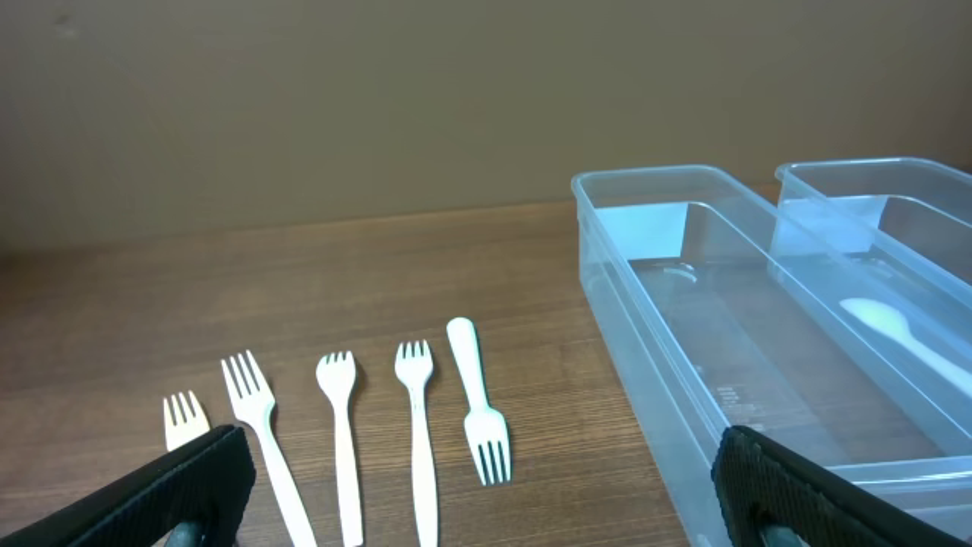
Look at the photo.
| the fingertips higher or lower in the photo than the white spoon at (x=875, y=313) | lower |
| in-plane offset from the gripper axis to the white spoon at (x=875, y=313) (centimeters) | right 25.9, down 9.3 |
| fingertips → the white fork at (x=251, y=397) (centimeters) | 31.5 |
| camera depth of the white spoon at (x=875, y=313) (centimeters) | 32.4 |
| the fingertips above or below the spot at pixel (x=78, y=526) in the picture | above |
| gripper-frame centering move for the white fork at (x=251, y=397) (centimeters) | left 17.0, down 16.3 |
